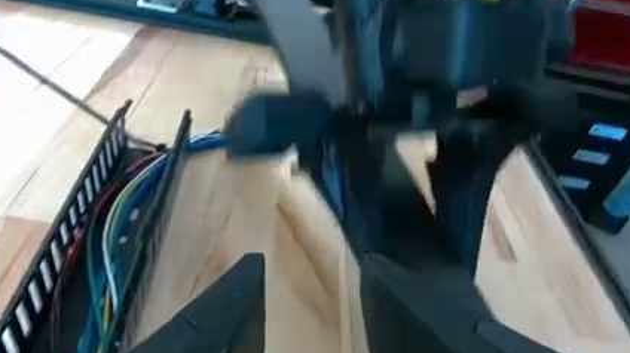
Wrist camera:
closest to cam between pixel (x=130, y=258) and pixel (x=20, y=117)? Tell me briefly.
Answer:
Pixel (x=130, y=258) is in front.
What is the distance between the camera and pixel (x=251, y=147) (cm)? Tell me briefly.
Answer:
Roughly 24 centimeters from the viewpoint.
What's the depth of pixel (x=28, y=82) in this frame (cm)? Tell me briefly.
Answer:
Somewhere near 42 centimeters.
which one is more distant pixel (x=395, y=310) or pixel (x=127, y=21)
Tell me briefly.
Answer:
I'd go with pixel (x=127, y=21).
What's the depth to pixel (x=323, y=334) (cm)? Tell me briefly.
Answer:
I'd say 28 centimeters.
